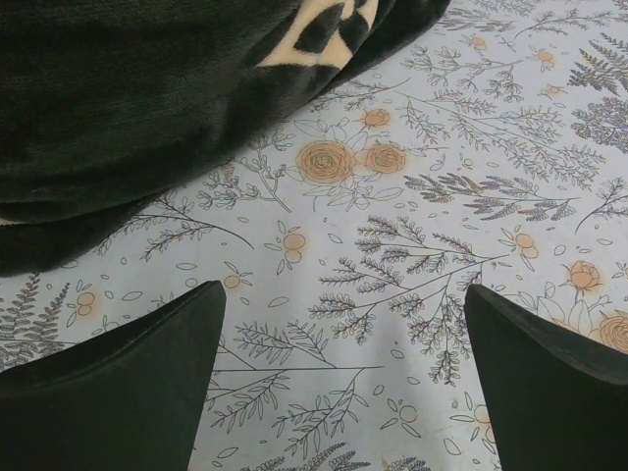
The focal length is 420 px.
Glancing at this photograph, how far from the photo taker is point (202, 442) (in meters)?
0.197

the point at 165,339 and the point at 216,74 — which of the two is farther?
the point at 216,74

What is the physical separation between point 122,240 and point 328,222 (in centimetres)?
12.2

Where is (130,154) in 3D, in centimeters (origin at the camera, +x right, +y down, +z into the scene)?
(-9.9, -4.4, 23.8)

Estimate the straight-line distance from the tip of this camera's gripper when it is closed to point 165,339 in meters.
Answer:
0.065

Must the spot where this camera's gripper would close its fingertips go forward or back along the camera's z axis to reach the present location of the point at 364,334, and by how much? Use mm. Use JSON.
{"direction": "forward", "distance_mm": 71}

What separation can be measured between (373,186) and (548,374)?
0.646ft

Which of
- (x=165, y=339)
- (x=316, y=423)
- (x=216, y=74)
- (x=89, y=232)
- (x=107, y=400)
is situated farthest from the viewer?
(x=89, y=232)

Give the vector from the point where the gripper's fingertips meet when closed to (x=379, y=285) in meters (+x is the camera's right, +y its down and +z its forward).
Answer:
(0.025, 0.007, 0.086)

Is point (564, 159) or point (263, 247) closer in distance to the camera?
point (263, 247)

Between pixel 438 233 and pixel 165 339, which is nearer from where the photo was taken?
pixel 165 339

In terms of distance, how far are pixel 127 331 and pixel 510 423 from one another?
9.9 centimetres

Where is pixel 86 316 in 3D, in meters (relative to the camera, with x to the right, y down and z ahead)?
(-0.119, 0.043, 0.233)

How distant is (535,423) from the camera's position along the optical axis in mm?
90

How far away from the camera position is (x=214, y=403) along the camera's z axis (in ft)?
0.673

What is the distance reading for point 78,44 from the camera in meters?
0.195

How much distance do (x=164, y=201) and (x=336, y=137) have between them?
121mm

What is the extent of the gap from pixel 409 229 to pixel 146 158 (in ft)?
0.514

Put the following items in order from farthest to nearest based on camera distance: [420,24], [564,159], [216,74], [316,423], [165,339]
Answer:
[420,24] > [564,159] > [216,74] > [316,423] > [165,339]

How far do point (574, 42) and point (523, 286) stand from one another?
0.840ft

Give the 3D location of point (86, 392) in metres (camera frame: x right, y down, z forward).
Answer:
(-0.039, 0.027, 0.075)

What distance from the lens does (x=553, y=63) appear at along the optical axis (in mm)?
334

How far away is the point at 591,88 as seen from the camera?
316 mm

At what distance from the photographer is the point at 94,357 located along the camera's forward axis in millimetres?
87

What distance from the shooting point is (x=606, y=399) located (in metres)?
0.064

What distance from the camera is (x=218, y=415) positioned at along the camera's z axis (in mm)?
203

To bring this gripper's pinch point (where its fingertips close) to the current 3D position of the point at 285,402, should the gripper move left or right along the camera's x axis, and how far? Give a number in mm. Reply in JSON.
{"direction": "left", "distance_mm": 25}
